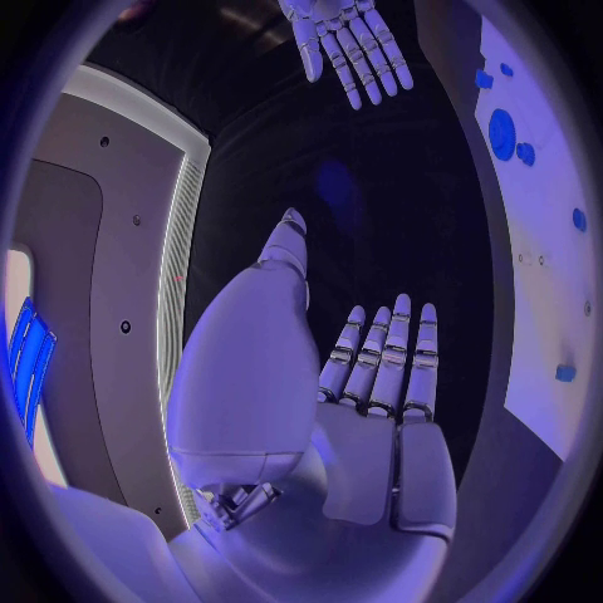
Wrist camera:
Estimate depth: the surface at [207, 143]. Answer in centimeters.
approx. 135.6 cm
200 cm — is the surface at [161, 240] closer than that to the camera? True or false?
true
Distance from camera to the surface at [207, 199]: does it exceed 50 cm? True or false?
true
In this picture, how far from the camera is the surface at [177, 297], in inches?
approx. 48.9 in
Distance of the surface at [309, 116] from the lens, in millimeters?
approx. 686 mm
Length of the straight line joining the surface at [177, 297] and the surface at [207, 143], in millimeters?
approx. 1344 mm
